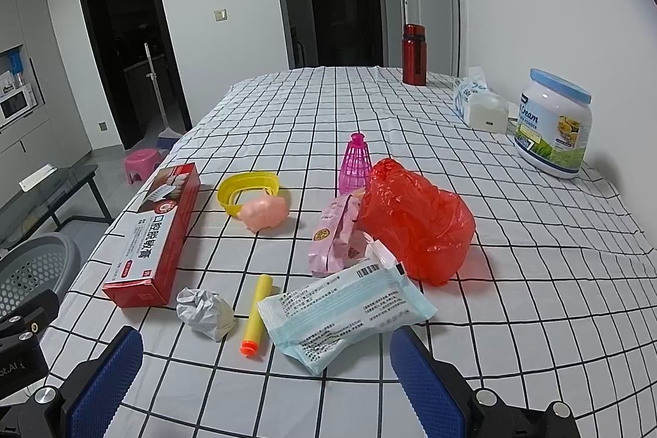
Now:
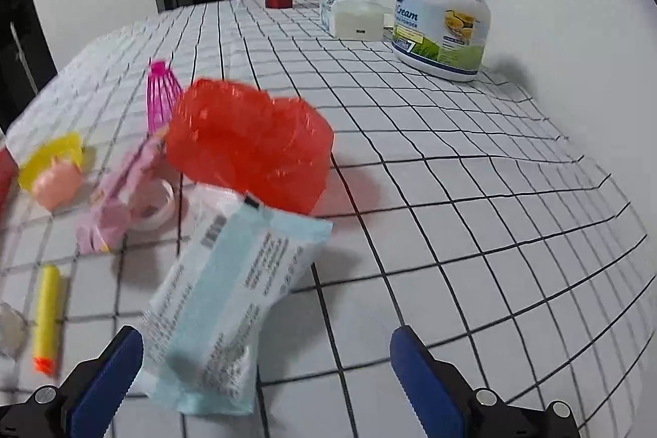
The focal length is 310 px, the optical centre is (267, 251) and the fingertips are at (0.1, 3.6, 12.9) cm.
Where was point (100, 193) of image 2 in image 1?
[325, 230]
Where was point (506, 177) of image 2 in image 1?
[591, 265]
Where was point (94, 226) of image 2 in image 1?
[329, 255]
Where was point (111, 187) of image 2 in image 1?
[335, 228]
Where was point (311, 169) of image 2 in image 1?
[457, 250]
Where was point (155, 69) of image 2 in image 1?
[354, 141]
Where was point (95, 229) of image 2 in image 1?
[330, 257]
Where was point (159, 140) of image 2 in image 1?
[358, 200]
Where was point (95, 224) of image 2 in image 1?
[329, 253]
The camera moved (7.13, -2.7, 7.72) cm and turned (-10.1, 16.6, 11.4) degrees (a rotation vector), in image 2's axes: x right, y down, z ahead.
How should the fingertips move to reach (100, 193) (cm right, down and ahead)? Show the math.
Same point in image 1: (325, 230)
Lens distortion: too large to triangulate
Depth: about 17.3 cm
Right of the camera: about -10.5 cm
Down from the camera: about -3.6 cm
Offset = (right, down, depth) - fingertips = (-10.5, -3.6, 17.3) - (0.1, 3.6, 12.9) = (-10.6, -7.2, 4.4) cm
Is that point where the fingertips would close? no
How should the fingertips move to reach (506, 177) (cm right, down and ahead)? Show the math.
Same point in image 1: (591, 265)
Lens distortion: too large to triangulate
Depth: about 21.1 cm
Right of the camera: about 21.5 cm
Down from the camera: about -6.6 cm
Offset = (right, down, depth) - fingertips = (21.5, -6.6, 21.1) - (0.1, 3.6, 12.9) = (21.4, -10.2, 8.2) cm
Is that point where the fingertips would close? no
